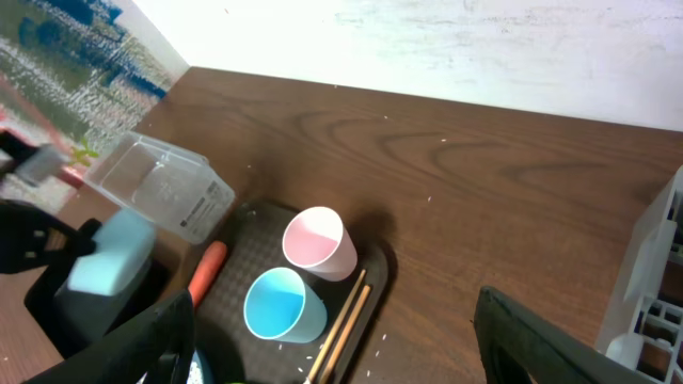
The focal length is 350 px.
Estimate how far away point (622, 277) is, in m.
0.316
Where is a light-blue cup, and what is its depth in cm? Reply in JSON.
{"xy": [285, 313], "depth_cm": 42.1}
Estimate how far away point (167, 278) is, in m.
0.579
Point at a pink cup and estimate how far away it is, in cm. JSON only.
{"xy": [318, 249], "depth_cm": 43.0}
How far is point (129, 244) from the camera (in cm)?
42.9
